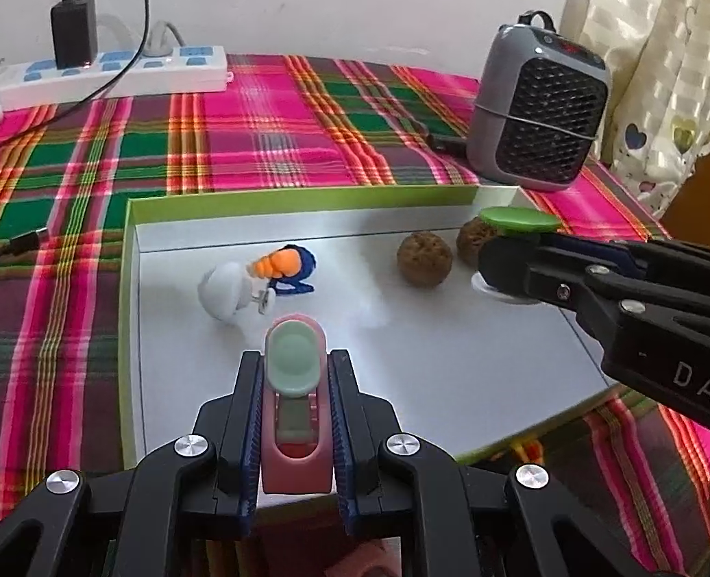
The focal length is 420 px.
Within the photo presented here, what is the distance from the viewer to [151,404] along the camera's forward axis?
0.493 ft

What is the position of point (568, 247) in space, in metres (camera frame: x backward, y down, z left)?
(-0.145, -0.014, -0.081)

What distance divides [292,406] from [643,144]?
2.689 ft

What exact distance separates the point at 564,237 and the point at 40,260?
0.250m

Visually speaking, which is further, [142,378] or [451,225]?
[451,225]

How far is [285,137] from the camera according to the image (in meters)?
0.310

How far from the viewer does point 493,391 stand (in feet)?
0.639

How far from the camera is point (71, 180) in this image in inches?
8.89

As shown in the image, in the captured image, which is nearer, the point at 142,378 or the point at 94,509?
the point at 94,509

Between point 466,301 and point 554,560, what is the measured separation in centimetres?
18.8

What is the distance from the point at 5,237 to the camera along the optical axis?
0.592 ft

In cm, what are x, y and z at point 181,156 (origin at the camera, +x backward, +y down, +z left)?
(-26.5, -9.1, 11.9)

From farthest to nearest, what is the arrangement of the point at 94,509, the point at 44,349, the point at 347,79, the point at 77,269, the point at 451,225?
1. the point at 347,79
2. the point at 451,225
3. the point at 77,269
4. the point at 44,349
5. the point at 94,509

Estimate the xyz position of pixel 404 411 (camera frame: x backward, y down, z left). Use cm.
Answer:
(-17.8, 5.3, -2.2)

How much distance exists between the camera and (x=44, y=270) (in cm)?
17.7

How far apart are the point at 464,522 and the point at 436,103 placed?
455mm

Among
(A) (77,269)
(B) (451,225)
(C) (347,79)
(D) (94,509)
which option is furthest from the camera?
(C) (347,79)

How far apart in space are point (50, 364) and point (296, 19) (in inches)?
19.94

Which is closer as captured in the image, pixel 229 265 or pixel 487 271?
pixel 487 271

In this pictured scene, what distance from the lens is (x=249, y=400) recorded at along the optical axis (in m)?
0.092

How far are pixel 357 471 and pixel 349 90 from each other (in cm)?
41.1

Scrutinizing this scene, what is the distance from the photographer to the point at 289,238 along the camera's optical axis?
0.746 feet

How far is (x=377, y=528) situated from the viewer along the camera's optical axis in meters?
0.068
